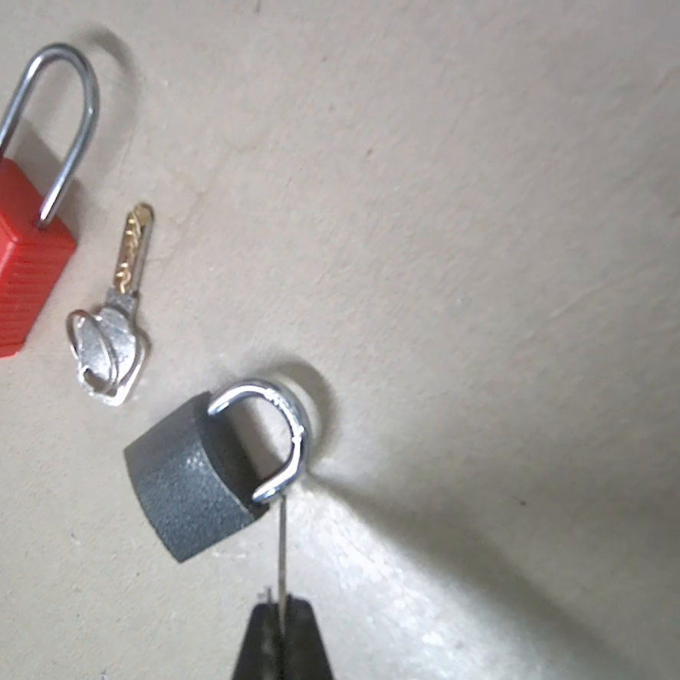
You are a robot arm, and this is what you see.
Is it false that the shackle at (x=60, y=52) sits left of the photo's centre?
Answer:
no
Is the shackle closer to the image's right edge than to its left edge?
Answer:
no
